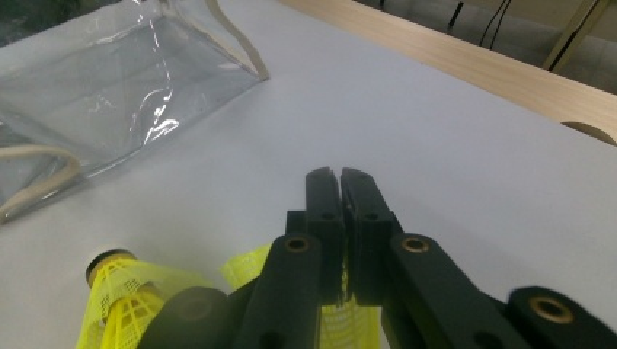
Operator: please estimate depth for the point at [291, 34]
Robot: 0.356 meters.
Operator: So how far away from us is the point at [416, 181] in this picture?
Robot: 0.227 meters.
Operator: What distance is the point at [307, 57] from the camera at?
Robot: 0.328 meters.
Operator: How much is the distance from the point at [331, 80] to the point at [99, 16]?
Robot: 0.327 meters.
